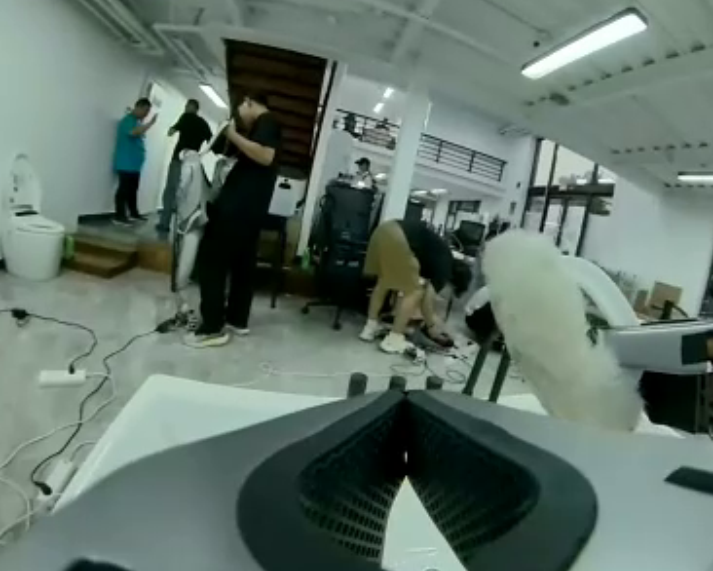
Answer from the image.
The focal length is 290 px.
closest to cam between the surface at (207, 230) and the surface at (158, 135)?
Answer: The surface at (207, 230).
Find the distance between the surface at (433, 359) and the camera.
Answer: 2.17 meters.
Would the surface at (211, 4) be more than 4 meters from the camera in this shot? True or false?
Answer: False.
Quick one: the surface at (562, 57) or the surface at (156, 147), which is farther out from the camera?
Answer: The surface at (156, 147).
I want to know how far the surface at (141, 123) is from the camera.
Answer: 2.93 meters.
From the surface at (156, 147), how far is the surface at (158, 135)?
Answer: 0.18 meters.
